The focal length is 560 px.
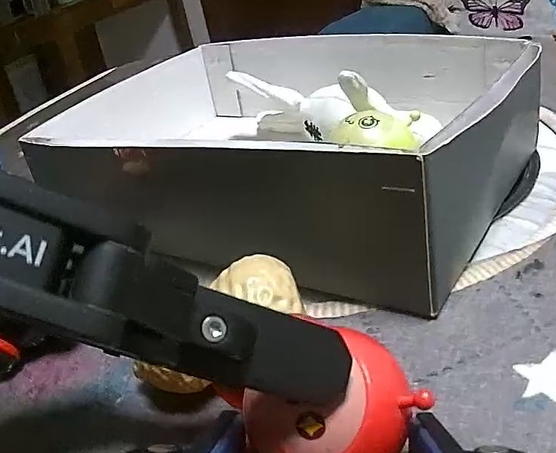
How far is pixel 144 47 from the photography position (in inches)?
112.70

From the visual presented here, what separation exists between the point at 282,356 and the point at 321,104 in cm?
23.5

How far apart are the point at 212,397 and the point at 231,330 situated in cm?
10.9

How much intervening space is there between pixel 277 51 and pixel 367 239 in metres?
0.252

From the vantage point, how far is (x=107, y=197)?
0.306 metres

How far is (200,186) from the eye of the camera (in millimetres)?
251

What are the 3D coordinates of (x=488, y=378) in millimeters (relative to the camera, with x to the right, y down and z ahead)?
(75, 53, 183)

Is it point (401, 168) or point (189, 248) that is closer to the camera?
point (401, 168)

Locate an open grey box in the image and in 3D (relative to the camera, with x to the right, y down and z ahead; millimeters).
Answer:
[297,213], at (8, -5, 228)

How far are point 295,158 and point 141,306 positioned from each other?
0.431 feet

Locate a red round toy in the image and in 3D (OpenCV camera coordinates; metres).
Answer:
[327,431], at (0.011, 0.047, 0.124)

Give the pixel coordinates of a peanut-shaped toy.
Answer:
(263, 288)

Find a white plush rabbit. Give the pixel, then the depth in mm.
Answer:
(319,104), 332 mm

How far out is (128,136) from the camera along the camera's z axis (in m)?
0.421

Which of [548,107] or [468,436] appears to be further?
[548,107]

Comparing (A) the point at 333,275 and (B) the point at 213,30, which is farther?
(B) the point at 213,30

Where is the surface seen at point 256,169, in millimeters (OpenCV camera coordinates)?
(-9, -23, 227)

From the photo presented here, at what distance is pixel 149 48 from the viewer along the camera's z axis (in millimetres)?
2856

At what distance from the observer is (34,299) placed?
77 millimetres

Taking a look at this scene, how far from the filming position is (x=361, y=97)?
300 millimetres

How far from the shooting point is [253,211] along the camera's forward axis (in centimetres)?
24.2

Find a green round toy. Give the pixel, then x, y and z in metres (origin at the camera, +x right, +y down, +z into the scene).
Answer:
(376, 130), at (0.046, -0.046, 0.261)
